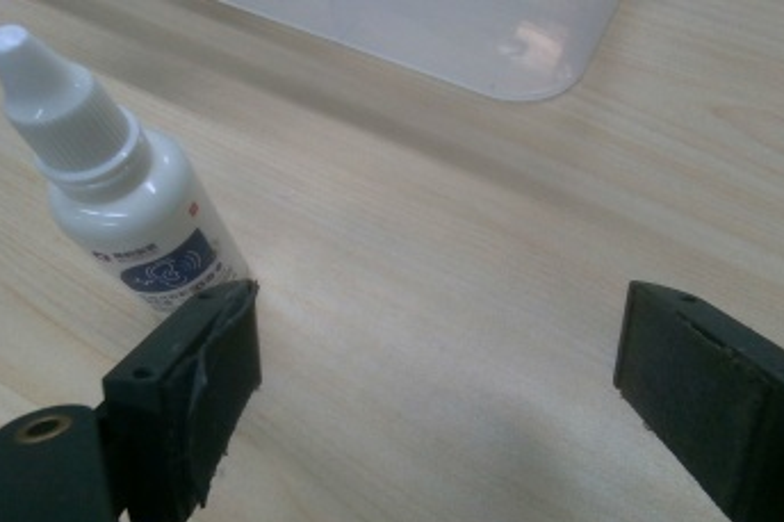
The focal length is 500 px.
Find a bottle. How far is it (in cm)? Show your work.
Position in the image: (126, 194)
Opposite edges: (48, 193), (157, 132)
Size in the image = √((157 − 48)² + (193 − 132)²) = 125 px
True size ≈ 2.4 cm
Depth = focal length × true size ÷ size in the image = 500 × 2.4 ÷ 125 = 9.6 cm
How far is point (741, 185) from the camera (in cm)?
16.3
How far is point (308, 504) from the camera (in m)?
0.120
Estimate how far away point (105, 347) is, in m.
0.140
